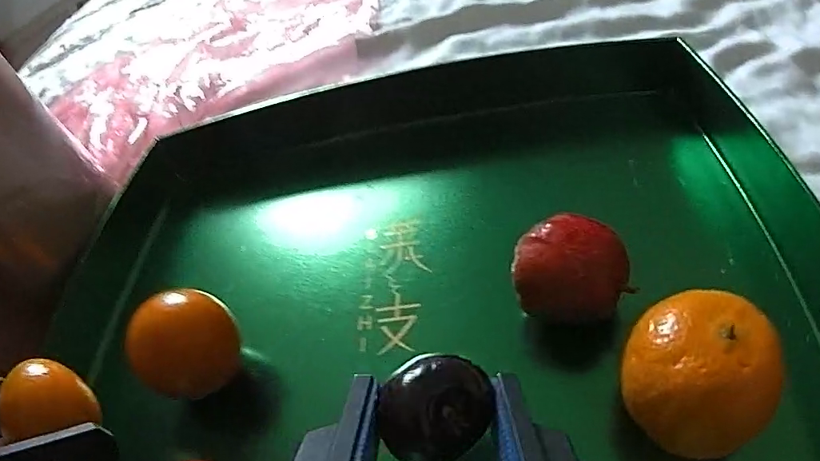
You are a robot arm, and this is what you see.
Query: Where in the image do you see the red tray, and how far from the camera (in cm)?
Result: I can't tell, because I don't see any red tray.
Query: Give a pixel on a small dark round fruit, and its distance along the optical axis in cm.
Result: (439, 429), 11.0 cm
